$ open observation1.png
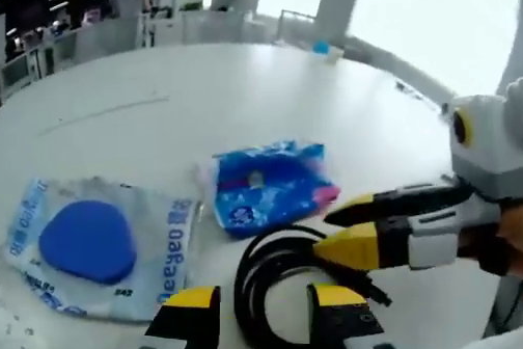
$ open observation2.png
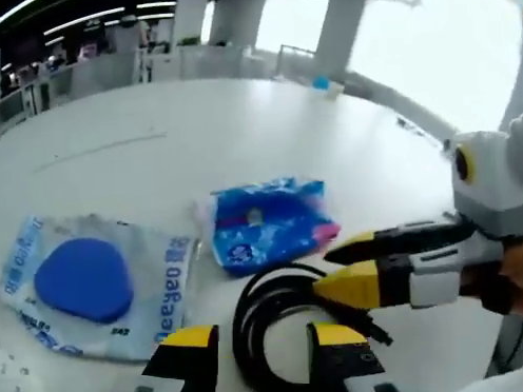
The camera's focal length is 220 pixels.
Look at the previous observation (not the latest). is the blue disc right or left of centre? left
